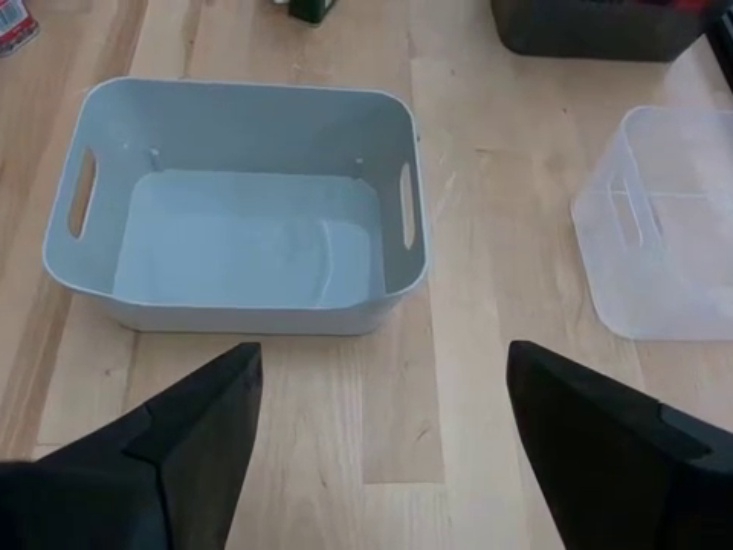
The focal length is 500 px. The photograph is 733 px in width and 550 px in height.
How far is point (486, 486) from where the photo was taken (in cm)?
28.9

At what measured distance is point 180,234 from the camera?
0.332 m

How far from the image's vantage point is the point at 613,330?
346mm

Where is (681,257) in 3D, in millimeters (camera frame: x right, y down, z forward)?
(235, -13, 381)

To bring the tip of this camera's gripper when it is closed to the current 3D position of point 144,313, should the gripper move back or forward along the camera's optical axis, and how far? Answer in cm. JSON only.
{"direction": "forward", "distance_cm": 15.5}

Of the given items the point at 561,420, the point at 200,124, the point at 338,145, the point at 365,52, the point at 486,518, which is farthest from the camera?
the point at 365,52

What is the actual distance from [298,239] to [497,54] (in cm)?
26.6

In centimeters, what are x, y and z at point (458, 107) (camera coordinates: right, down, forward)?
(7.7, -14.0, 42.0)

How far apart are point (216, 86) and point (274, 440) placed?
214 mm

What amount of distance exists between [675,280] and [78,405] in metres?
0.354

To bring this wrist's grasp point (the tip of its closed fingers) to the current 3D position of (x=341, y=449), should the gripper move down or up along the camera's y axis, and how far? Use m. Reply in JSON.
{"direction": "down", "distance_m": 0.083}

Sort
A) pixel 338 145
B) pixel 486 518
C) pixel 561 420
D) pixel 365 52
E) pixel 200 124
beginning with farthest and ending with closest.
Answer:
pixel 365 52 > pixel 338 145 > pixel 200 124 > pixel 486 518 > pixel 561 420

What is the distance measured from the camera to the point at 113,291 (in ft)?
1.005

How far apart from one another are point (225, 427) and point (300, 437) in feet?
0.717

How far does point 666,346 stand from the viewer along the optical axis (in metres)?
0.346

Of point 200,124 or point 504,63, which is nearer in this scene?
point 200,124

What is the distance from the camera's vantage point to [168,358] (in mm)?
296

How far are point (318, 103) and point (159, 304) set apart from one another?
157 mm

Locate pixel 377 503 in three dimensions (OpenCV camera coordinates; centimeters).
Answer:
(0.6, 12.9, 27.7)

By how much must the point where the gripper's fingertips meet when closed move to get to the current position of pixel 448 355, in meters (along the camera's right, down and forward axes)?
(0.048, 0.033, 0.212)

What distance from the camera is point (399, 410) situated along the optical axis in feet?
0.990

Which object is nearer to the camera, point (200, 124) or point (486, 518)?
point (486, 518)

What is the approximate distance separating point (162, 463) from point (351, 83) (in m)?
0.402

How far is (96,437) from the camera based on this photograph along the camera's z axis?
6.3cm

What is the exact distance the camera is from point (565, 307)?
34.8 centimetres

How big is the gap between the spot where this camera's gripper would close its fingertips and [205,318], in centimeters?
19.1

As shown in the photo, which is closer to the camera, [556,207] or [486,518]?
[486,518]
